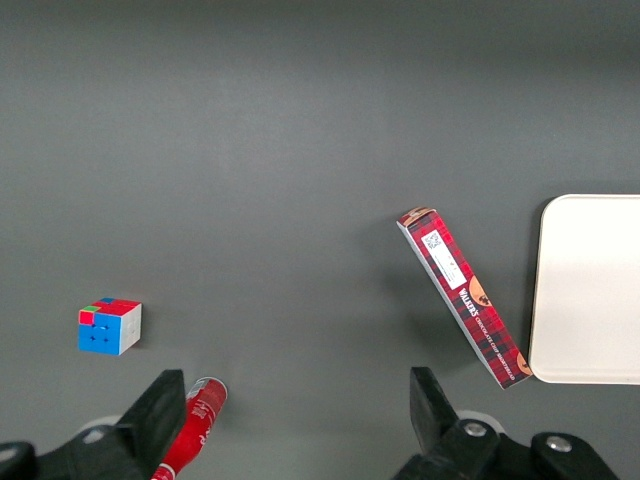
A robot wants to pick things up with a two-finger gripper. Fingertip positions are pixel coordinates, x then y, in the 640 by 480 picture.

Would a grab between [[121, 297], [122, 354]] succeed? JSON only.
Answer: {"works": true}

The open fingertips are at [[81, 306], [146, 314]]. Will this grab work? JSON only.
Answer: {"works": true}

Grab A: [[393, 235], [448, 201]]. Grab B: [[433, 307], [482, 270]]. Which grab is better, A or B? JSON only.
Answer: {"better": "B", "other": "off_balance"}

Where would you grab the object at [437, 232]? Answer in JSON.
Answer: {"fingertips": [[439, 307], [483, 282]]}

